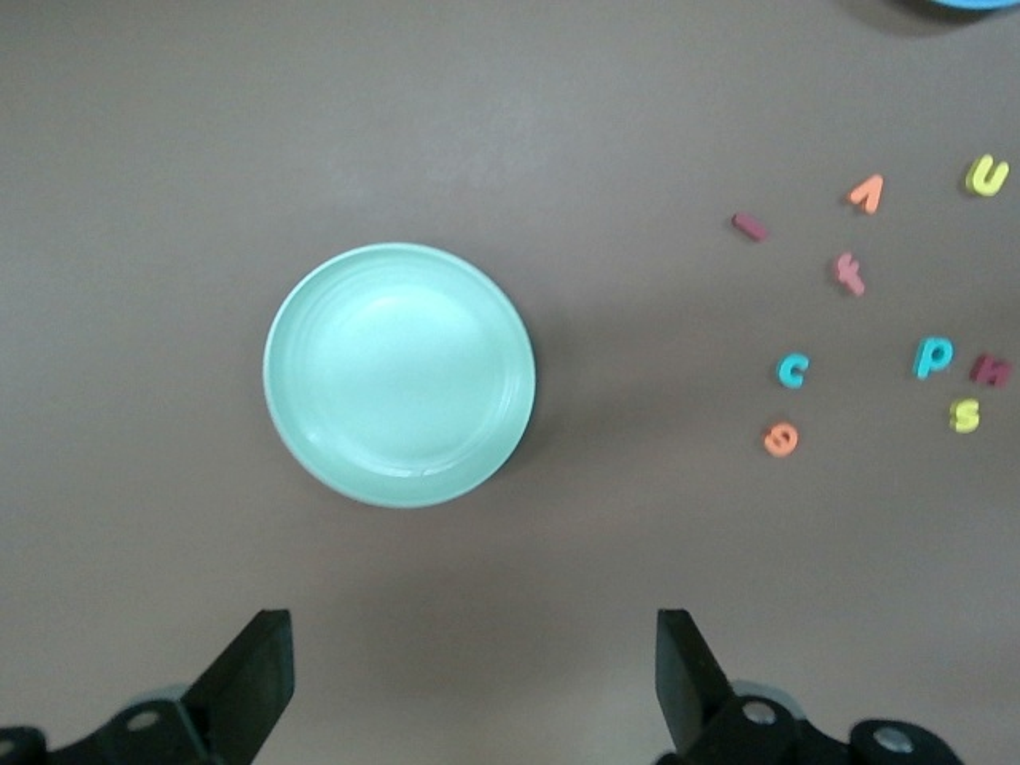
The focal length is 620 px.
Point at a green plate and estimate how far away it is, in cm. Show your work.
Pixel: (399, 365)
Opposite edges: (339, 256), (459, 495)
Apparent size = √((459 − 339)² + (495 − 256)²) = 267 px
Physical size ≈ 19.7 cm
Distance from the camera = focal length × physical size / apparent size = 620 × 19.7 / 267 = 45.7 cm
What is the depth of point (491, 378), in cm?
46.9
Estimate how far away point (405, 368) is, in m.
0.47
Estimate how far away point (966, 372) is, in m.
0.49
